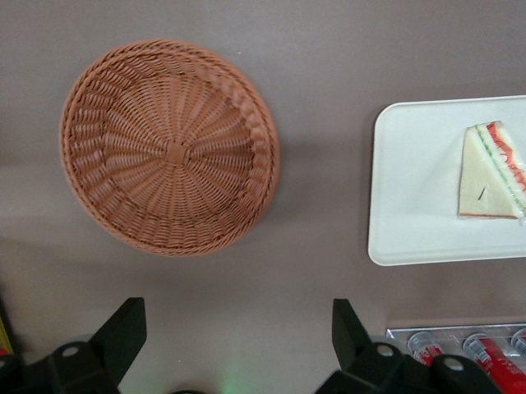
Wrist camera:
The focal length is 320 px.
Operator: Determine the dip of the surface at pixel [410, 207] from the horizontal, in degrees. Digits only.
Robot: 0
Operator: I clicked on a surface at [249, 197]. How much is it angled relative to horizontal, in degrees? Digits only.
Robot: 57
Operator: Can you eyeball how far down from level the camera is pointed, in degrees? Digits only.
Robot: 71
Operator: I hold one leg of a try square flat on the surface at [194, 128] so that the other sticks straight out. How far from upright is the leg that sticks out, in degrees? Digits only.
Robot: 3
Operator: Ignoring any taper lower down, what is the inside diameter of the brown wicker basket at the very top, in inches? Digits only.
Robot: 10.8
